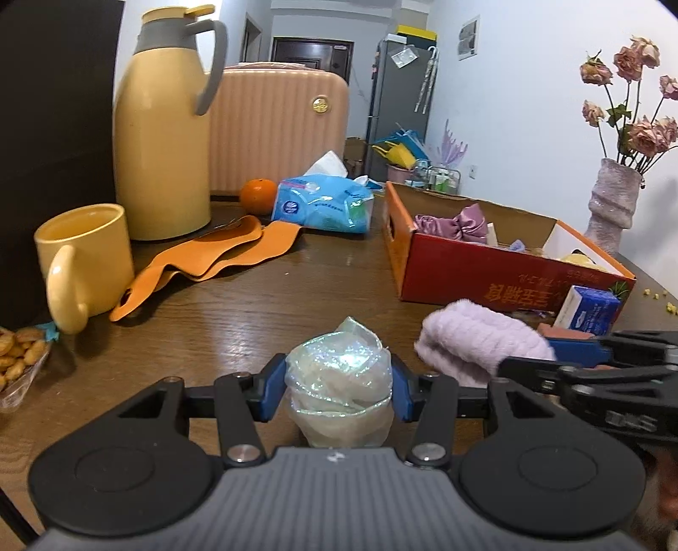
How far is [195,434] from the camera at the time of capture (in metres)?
0.150

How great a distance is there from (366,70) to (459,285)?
4654 mm

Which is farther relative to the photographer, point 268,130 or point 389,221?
point 268,130

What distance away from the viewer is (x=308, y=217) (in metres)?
0.408

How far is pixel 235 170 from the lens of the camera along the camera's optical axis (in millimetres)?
487

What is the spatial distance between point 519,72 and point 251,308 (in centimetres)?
176.1

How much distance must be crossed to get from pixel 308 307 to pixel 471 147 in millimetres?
1992

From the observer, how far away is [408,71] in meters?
2.447

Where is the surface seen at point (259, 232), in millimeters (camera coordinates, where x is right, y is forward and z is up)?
(-95, 376, 61)

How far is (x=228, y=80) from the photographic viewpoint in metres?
0.411

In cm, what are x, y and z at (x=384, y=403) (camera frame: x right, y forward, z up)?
(2.0, 12.6, -5.1)

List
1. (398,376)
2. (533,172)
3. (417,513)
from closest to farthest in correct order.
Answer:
(417,513), (398,376), (533,172)

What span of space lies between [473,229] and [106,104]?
0.509 metres

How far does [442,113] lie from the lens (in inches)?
91.13

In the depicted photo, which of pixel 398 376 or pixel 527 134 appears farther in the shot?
pixel 527 134

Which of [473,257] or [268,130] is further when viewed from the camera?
[268,130]

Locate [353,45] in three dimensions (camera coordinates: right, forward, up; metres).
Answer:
(0.228, 3.592, 3.397)

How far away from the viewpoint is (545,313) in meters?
0.300

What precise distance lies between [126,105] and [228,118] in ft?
0.655

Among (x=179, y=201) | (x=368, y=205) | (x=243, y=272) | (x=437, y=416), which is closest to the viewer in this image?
(x=437, y=416)

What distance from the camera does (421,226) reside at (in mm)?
425

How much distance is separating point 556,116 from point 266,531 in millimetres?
1510

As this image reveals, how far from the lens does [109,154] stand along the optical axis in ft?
0.936
